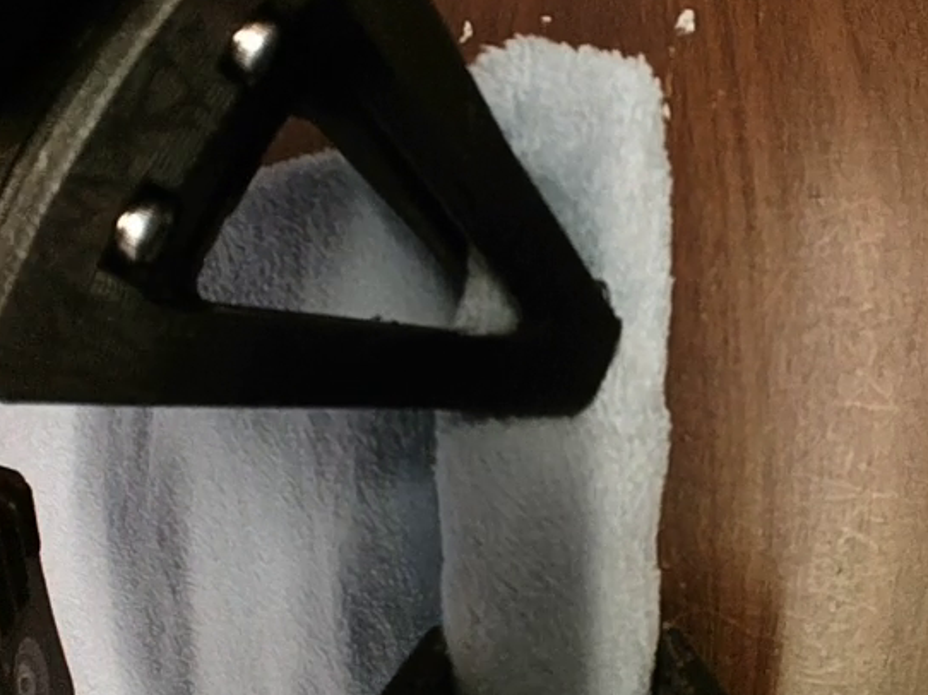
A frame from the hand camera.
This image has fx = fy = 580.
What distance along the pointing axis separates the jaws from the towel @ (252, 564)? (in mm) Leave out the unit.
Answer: 24
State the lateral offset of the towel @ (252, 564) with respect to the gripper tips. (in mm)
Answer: 71 to the left
